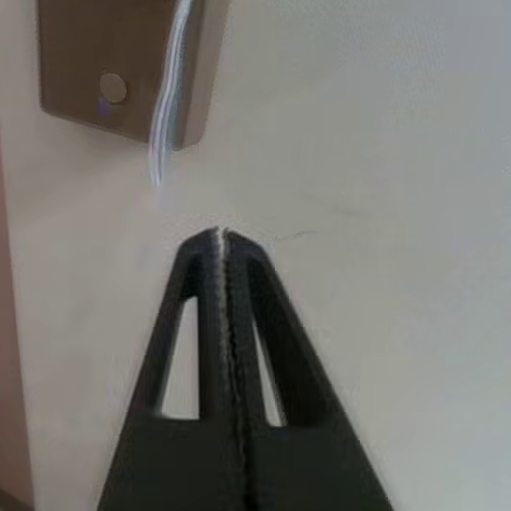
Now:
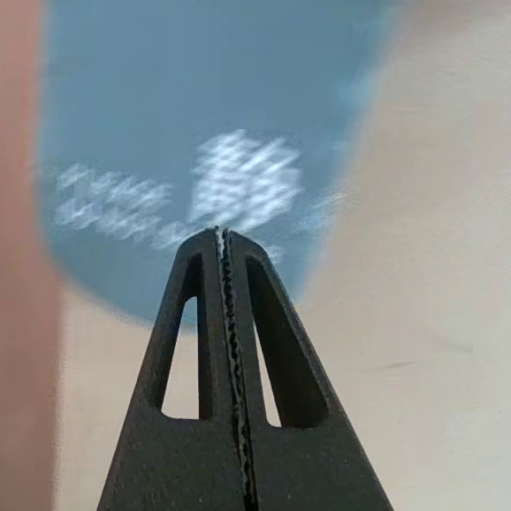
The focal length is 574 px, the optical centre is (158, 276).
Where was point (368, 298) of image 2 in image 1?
[270, 169]
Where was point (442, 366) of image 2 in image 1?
[336, 227]
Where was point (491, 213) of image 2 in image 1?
[366, 85]
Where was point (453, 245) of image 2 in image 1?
[336, 116]
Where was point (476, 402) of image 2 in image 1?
[365, 257]
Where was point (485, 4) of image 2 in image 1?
out of view
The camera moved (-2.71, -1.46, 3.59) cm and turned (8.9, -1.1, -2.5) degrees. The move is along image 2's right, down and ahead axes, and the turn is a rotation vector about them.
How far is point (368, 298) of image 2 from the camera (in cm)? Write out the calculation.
Match in image 1: (270, 169)
Lens distortion: small
Without the rotation = (270, 169) rotated by (-8.9, 1.1, 2.5) degrees = (282, 264)
Parallax in x = 282 - 368 = -86 px
Pixels from centre = 282 - 158 = 124 px
Depth = (focal length × move right - pixels from centre × move ahead) / parallax = (574 × (-2.71) - 124 × 3.59) / (-86) = (-1555.54 - 445.16) / (-86) = -2000.7 / (-86) = 23.3 cm
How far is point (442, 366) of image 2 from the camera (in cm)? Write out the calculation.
Match in image 1: (336, 227)
Lens distortion: small
Without the rotation = (336, 227) rotated by (-8.9, 1.1, 2.5) degrees = (348, 324)
Parallax in x = 348 - 442 = -94 px
Pixels from centre = 348 - 158 = 190 px
Depth = (focal length × move right - pixels from centre × move ahead) / parallax = (574 × (-2.71) - 190 × 3.59) / (-94) = (-1555.54 - 682.1) / (-94) = -2237.64 / (-94) = 23.8 cm
